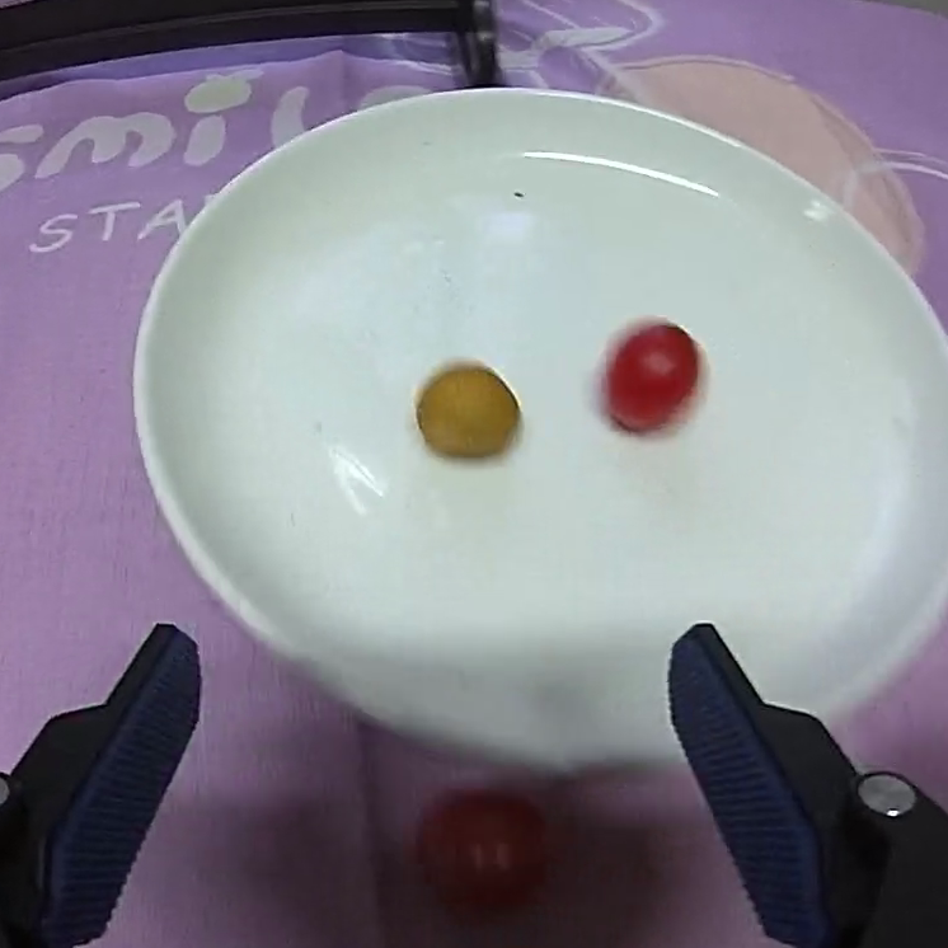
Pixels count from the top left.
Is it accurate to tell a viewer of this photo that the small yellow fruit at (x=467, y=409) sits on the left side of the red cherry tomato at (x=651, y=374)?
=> yes
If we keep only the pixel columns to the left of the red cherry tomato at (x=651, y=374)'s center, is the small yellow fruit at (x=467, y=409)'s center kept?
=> yes
